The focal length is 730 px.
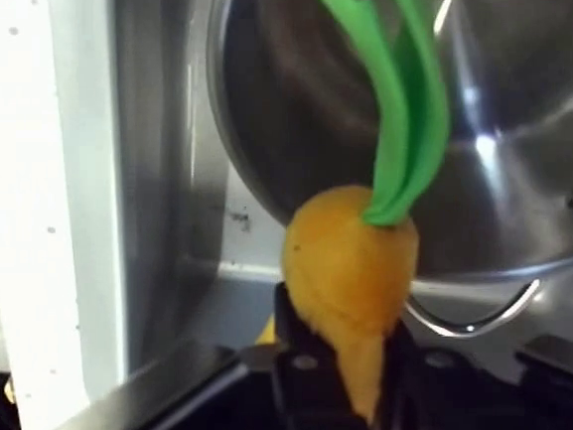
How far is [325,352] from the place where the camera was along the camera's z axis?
0.133 metres

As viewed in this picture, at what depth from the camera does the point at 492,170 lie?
23.2cm

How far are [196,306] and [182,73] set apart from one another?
98mm

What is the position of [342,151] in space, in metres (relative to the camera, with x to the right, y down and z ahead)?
(0.017, -0.020, 0.237)

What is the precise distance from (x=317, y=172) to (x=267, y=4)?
0.180 feet

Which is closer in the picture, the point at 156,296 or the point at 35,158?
the point at 35,158

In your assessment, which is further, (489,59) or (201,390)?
(489,59)

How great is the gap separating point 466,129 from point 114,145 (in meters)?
0.113

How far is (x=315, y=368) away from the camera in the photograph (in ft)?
0.404

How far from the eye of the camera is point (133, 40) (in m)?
0.187

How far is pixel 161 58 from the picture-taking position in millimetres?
220

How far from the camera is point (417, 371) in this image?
0.129 meters

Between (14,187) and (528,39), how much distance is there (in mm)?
154

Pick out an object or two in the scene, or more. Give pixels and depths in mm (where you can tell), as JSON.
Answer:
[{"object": "pot", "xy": [540, 179], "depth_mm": 223}, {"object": "carrot", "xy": [350, 254], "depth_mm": 146}, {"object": "loop handle", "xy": [465, 329]}]

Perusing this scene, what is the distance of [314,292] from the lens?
146 mm

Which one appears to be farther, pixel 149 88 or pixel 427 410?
pixel 149 88

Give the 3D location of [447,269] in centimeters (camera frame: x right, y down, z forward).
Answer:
(4.8, 1.7, 22.4)

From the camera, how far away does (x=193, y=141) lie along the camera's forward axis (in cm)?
26.3
